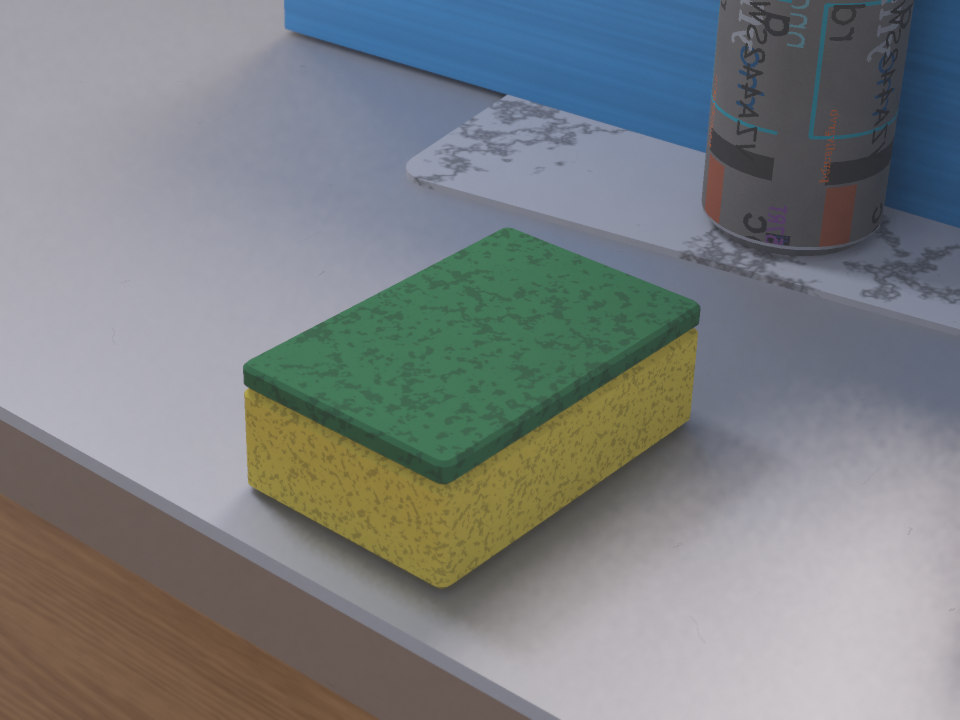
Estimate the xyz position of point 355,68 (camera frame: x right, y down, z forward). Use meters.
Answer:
(-0.043, -0.102, 0.674)

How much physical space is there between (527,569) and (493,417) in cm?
3.6

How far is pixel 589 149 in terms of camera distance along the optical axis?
615 millimetres

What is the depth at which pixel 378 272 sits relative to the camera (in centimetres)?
54.5

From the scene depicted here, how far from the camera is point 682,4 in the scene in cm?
59.7

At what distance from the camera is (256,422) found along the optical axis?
17.24 inches

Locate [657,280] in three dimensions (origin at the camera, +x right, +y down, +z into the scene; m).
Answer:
(0.050, -0.022, 0.545)

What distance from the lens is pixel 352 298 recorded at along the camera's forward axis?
20.93 inches

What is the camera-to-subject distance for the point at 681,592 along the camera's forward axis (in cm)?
42.2

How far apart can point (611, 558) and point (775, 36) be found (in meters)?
0.167

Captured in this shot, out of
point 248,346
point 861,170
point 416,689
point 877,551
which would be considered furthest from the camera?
point 861,170

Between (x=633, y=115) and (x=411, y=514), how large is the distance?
0.814 feet

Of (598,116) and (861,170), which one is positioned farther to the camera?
(598,116)

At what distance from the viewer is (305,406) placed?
42.4 cm

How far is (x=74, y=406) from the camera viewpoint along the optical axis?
480mm

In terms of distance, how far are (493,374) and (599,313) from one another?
0.126ft

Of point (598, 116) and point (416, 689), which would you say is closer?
point (416, 689)
